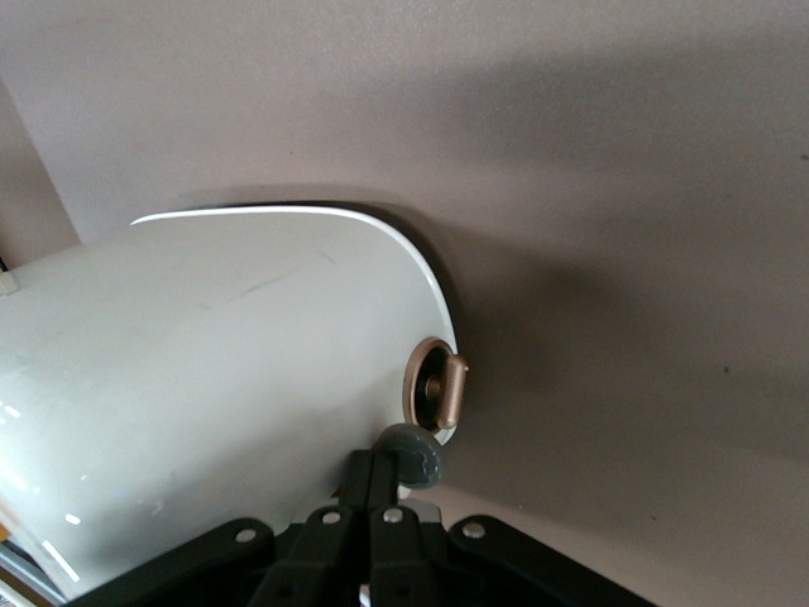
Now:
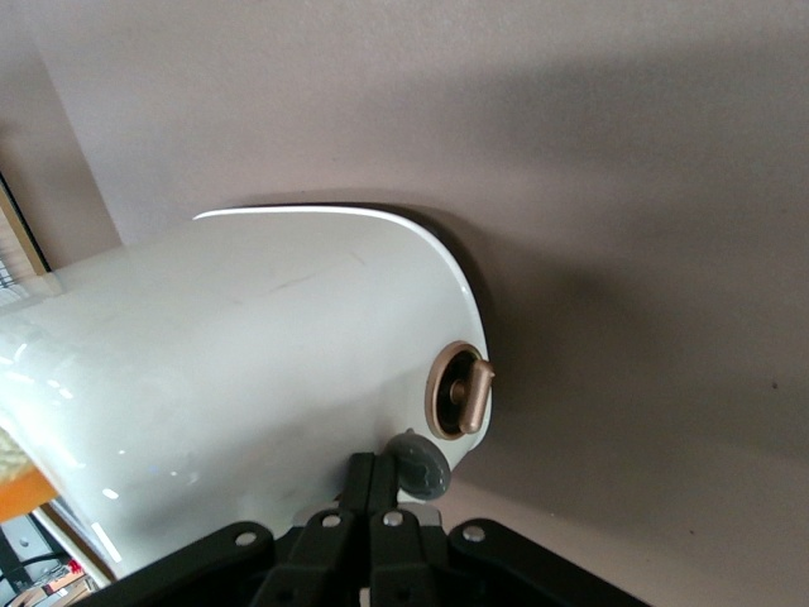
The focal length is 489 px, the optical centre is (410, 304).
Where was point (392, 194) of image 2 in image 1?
[351, 190]
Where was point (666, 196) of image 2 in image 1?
[622, 187]
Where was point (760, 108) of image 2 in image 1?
[710, 96]
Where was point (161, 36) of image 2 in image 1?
[110, 26]
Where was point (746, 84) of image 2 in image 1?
[696, 71]
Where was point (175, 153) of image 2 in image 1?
[131, 150]
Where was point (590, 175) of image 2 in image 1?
[547, 166]
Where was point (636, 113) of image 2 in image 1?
[589, 102]
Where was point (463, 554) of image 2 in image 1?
on the gripper
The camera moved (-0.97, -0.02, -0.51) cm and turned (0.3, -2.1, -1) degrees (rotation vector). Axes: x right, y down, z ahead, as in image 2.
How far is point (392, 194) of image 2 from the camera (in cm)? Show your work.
Same point in image 1: (351, 190)
Lens distortion: small
Corrected for the turn = (351, 190) rotated by (-0.3, 2.1, 1) degrees = (371, 192)
Shift in x = 371 - 392 = -21 px
Pixels from centre = 371 - 410 = -39 px
Depth = (focal length · move right - pixels from centre · move ahead) / shift = (489 · (-0.97) - (-39) · (-0.51)) / (-21) = (-474.33 - 19.89) / (-21) = -494.22 / (-21) = 23.5 cm
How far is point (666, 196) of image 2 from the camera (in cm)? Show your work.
Same point in image 1: (622, 187)
Lens distortion: small
Corrected for the turn = (622, 187) rotated by (-0.3, 2.1, 1) degrees = (645, 192)
Shift in x = 645 - 666 = -21 px
Pixels from centre = 645 - 410 = 235 px
Depth = (focal length · move right - pixels from centre · move ahead) / shift = (489 · (-0.97) - 235 · (-0.51)) / (-21) = (-474.33 - (-119.85)) / (-21) = -354.48 / (-21) = 16.9 cm
